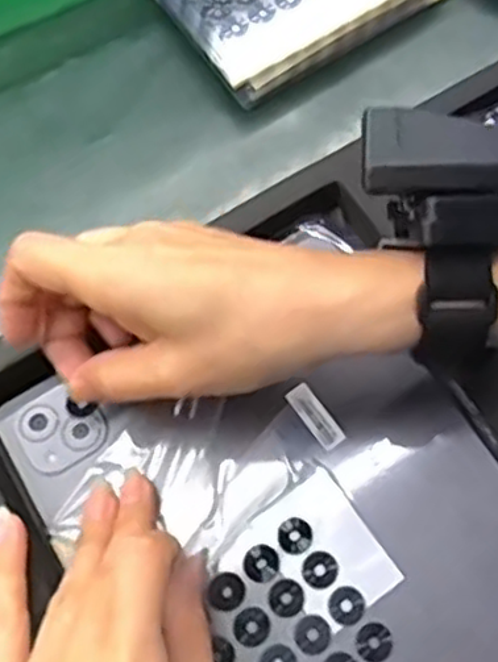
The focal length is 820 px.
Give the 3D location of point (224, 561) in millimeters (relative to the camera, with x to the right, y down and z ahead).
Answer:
(-8, 89, 326)

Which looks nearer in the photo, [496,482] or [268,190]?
[496,482]

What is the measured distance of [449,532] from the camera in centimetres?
32.5

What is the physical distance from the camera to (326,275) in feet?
0.905

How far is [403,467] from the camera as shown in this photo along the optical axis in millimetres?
335

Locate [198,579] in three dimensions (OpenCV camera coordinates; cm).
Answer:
(-1.7, 9.0, 30.6)

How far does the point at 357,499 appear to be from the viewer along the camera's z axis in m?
0.334

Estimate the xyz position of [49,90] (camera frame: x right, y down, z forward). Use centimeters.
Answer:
(-10.3, -12.7, 43.3)

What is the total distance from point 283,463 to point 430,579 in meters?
0.073

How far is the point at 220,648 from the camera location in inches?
12.49

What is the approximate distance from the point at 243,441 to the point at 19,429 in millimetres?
94

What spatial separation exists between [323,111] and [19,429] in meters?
0.219

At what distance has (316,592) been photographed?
12.66 inches

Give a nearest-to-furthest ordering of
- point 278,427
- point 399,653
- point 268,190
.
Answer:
point 399,653, point 278,427, point 268,190

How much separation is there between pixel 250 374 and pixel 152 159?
0.179 metres

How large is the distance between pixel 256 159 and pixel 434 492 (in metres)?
0.190

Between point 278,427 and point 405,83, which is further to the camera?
point 405,83

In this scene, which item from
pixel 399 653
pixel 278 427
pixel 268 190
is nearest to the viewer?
pixel 399 653

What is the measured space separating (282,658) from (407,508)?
2.91 inches

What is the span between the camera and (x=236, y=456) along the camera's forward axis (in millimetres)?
348

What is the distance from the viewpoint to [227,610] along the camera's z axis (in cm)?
32.1

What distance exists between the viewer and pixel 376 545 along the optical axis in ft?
1.070
